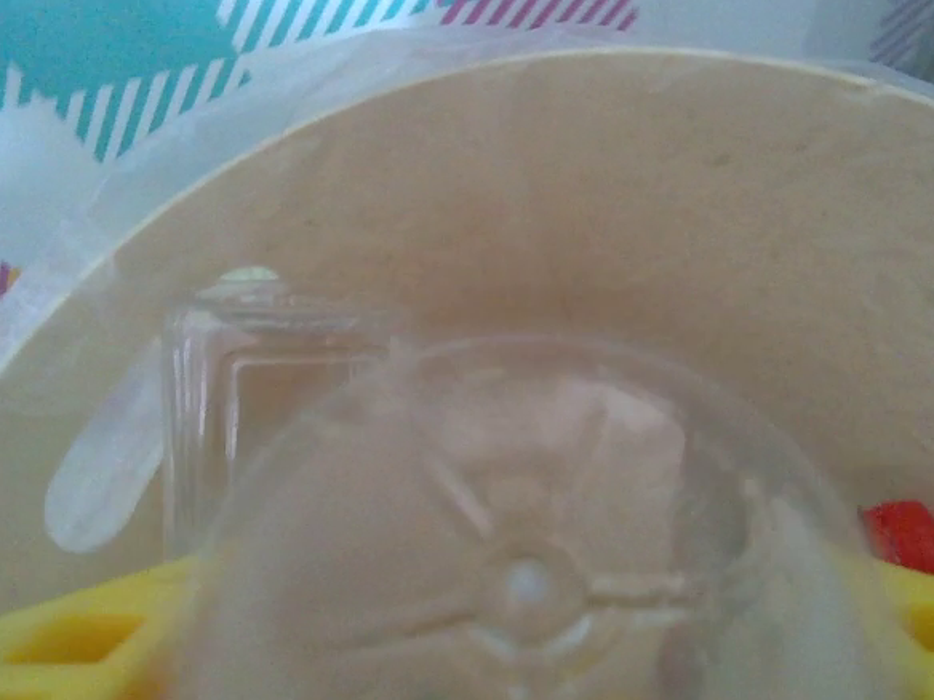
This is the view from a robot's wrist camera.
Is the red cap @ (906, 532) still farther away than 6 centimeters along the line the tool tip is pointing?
Yep
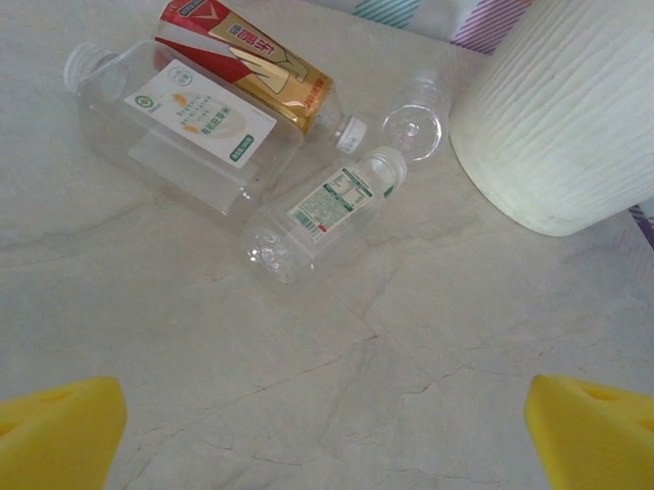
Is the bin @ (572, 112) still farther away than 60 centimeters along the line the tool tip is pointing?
Nope
